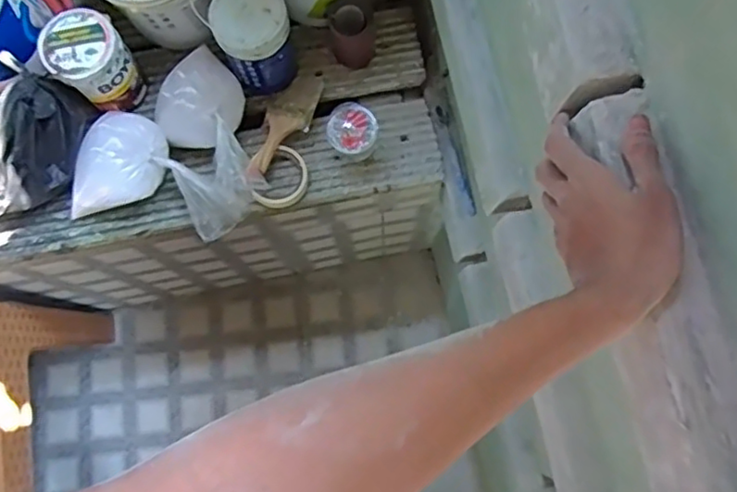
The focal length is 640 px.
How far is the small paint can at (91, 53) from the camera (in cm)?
97.4
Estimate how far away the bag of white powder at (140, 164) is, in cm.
96.5
